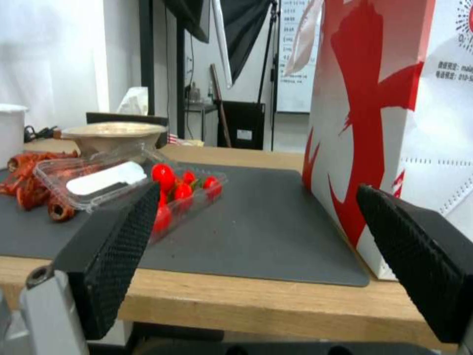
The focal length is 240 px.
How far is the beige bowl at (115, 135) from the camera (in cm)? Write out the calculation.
Physical span: about 19.6 cm
Opposite edges: (75, 141), (166, 128)
Span in the image = sqrt((166 - 75)^2 + (141 - 128)^2) = 92 px
Distance from the camera = focal length * physical span / span in the image = 240 * 19.6 / 92 = 51.1 cm
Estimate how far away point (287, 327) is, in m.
0.208
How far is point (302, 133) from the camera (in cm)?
276.2
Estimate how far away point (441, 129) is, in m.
0.215
